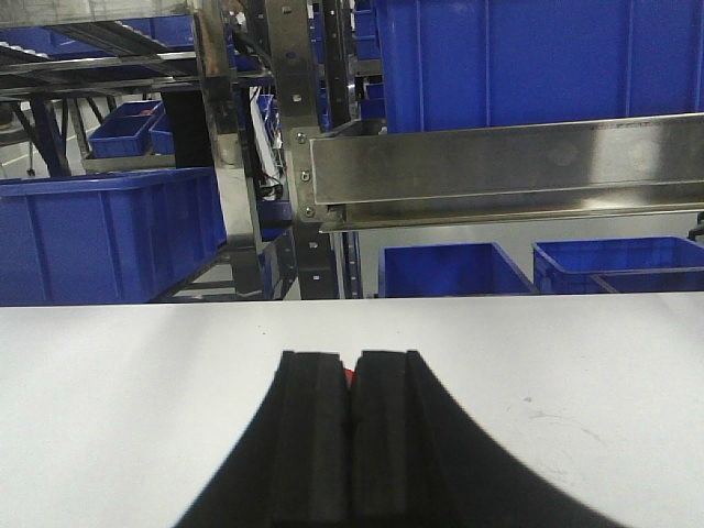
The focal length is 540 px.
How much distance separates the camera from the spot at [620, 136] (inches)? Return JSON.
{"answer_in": 21.1}
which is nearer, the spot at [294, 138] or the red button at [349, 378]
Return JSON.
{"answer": "red button at [349, 378]"}
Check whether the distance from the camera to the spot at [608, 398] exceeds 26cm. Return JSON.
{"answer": true}
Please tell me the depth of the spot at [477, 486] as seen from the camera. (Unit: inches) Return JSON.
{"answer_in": 2.7}
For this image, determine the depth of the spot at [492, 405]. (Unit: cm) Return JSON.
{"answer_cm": 42.2}
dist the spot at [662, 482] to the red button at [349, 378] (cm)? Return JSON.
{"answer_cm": 33.2}
